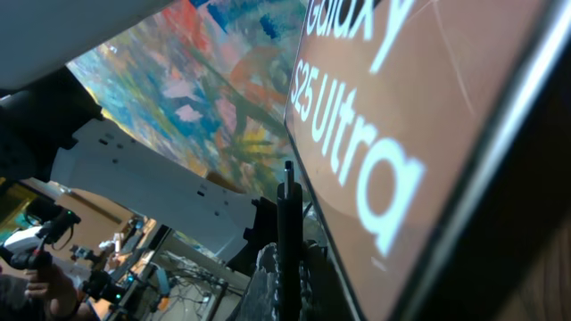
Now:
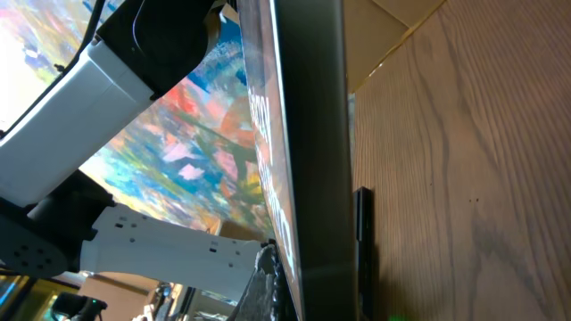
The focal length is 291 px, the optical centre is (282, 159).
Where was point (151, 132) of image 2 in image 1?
[156, 61]
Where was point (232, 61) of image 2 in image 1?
[260, 4]
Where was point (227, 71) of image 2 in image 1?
[252, 14]
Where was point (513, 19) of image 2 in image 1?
out of view
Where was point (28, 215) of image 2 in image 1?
[1, 102]
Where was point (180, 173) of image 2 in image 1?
[177, 112]
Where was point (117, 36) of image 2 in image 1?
moved
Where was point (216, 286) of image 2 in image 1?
[195, 233]
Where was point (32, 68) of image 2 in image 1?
out of view
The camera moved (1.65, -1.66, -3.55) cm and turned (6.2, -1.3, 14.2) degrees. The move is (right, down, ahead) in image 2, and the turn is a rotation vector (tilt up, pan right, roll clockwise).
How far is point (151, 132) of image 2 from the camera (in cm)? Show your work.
In image 1: (156, 61)
Lens distortion: small
Corrected for the turn = (156, 61) rotated by (-6.2, 1.3, -14.2) degrees = (151, 127)
Shift in y = 127 - 132 = -5 px, too small to triangulate
Depth ≈ 116.6 cm
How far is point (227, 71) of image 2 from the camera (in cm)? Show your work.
In image 1: (252, 14)
Lens distortion: small
Corrected for the turn = (252, 14) rotated by (-6.2, 1.3, -14.2) degrees = (231, 62)
Shift in y = 62 - 71 = -9 px, too small to triangulate
Depth ≈ 85.4 cm
